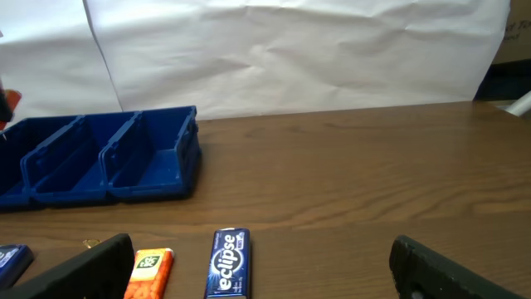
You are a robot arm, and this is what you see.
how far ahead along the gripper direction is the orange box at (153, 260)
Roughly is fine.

roughly 12 cm

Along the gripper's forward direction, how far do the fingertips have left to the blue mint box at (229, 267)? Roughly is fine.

roughly 10 cm

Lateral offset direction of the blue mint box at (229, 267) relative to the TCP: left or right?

left

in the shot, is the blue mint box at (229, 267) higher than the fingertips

no

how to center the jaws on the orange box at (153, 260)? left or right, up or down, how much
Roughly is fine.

left by 11 cm, down by 15 cm

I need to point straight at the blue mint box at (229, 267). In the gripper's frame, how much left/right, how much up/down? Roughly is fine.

left by 3 cm, down by 14 cm

